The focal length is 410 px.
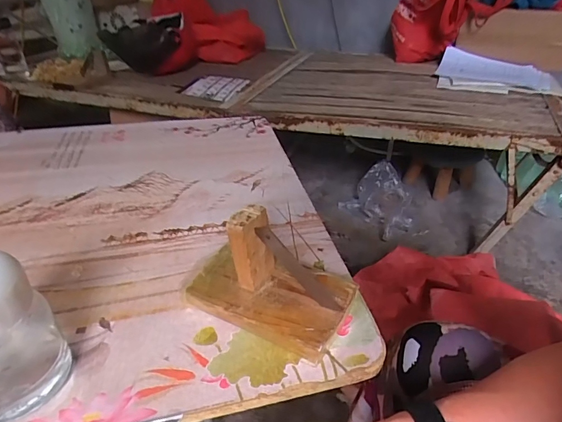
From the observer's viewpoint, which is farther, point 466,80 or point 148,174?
point 466,80

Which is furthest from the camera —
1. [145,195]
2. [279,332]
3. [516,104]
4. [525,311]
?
[516,104]

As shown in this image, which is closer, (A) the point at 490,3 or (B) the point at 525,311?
(B) the point at 525,311

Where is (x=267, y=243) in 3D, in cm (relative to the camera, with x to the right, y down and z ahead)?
(-1.0, 2.9, 36.2)

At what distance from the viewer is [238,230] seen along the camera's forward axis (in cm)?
34.5

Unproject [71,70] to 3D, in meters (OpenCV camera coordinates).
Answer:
(-0.685, -0.465, 1.422)

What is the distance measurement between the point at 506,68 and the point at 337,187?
1.965 feet

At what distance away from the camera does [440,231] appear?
1.161 m

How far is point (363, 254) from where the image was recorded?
1.119 metres

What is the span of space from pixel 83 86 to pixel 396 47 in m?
0.974

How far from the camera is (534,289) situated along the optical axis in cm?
97.3

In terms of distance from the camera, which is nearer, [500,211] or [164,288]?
[164,288]

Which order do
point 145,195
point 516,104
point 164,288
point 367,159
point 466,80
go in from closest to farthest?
point 164,288 → point 145,195 → point 516,104 → point 466,80 → point 367,159

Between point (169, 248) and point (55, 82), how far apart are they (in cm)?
110.3

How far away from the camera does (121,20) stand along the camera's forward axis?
5.445ft

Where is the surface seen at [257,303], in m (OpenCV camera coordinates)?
(-0.020, 0.083, 0.368)

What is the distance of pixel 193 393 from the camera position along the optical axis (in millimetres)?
318

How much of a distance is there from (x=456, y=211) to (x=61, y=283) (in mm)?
1112

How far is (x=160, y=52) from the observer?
1.367 meters

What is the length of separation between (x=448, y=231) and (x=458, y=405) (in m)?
0.949

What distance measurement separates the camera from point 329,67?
1.264 metres

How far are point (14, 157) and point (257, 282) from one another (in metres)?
0.493

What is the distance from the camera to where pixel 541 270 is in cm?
102.3
